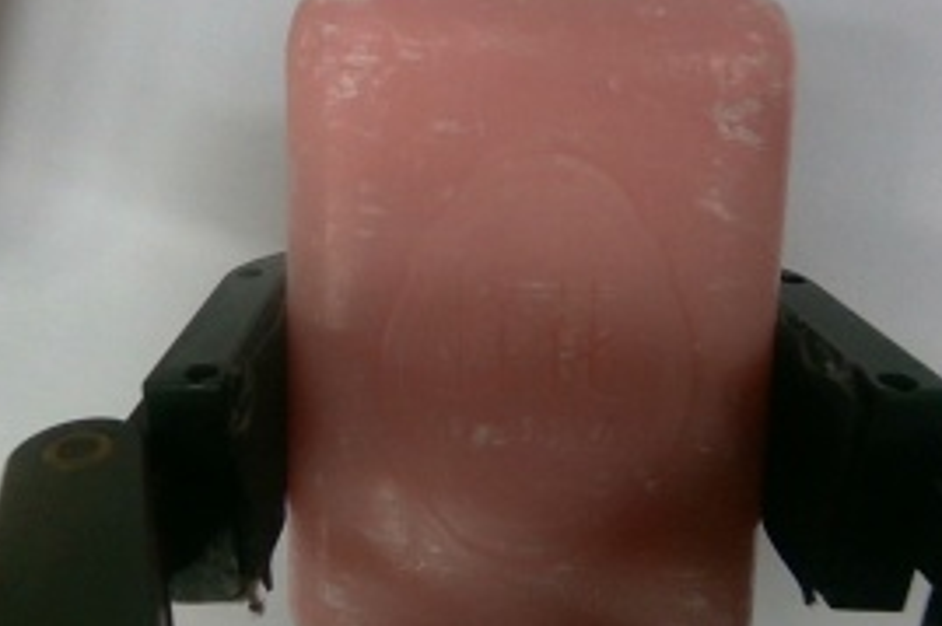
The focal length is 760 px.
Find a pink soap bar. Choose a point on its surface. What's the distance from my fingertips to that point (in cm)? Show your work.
Where the fingertips would meet: at (493, 320), depth ≈ 11.2 cm
Pink soap bar: at (541, 124), depth ≈ 6.4 cm
Ahead = object depth - fingertip depth = 6.4 - 11.2 = -4.8 cm
Right of the fingertips ≈ 0.0 cm
Down from the fingertips ≈ -1.9 cm
Distance = √(ahead² + right² + down²) = √((-4.8)² + 0.0² + (-1.9)²) = 5.2 cm
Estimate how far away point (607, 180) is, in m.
0.064
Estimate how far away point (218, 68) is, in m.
0.131
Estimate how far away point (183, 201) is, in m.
0.134
